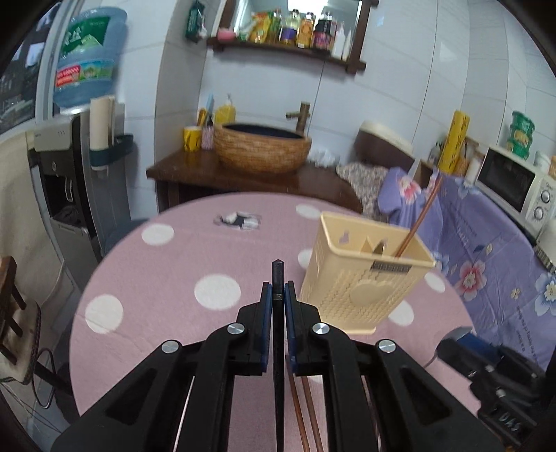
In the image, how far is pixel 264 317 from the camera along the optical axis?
91 millimetres

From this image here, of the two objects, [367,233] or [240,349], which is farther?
[367,233]

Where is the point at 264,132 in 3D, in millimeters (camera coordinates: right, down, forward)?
(-64, -465, 906)

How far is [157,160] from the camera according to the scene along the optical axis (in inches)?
28.09

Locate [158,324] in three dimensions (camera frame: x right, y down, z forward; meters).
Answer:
(-0.162, 0.123, 0.236)

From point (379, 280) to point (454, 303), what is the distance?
356 millimetres

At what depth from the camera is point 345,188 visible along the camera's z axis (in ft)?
2.654

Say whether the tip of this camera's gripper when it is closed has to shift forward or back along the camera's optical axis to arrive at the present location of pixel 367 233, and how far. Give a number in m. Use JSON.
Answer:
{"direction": "forward", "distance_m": 0.124}

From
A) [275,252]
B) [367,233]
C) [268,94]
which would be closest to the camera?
[367,233]

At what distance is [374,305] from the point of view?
0.241 m

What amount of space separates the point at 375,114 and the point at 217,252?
103.9 centimetres

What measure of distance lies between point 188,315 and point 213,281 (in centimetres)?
7.5

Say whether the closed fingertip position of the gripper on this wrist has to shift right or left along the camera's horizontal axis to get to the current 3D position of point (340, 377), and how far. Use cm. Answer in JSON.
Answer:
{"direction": "right", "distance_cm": 2.0}

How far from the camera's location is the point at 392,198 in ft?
2.119

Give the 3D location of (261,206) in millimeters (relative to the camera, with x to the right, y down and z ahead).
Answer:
(-43, -72, 551)

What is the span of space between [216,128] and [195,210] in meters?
0.381

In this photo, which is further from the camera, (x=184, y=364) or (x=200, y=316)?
(x=200, y=316)

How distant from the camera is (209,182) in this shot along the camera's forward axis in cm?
66.7

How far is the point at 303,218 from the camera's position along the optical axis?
538 mm

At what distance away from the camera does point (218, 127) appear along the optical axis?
68.1 cm

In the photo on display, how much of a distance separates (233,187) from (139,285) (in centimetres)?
46.4

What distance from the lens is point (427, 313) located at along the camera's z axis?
12.86 inches

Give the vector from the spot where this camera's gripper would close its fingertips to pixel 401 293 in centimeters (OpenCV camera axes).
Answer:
(15.4, 4.0, 9.6)

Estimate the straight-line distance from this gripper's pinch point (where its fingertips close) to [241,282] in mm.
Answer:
215

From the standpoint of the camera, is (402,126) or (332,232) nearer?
(332,232)

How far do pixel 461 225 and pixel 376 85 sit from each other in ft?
2.584

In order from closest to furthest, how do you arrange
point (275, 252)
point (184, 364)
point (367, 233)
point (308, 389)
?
1. point (184, 364)
2. point (308, 389)
3. point (367, 233)
4. point (275, 252)
